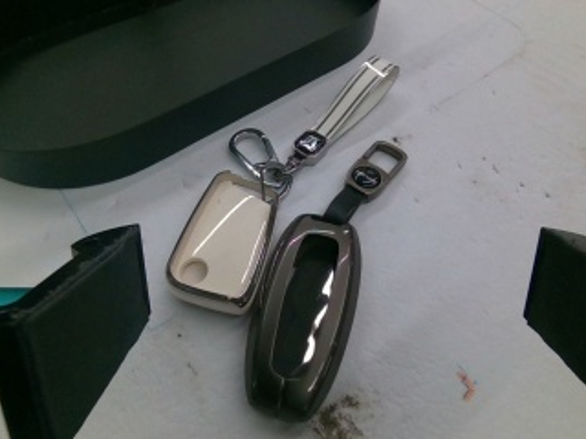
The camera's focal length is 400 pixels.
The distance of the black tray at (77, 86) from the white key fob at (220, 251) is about 0.161 meters.
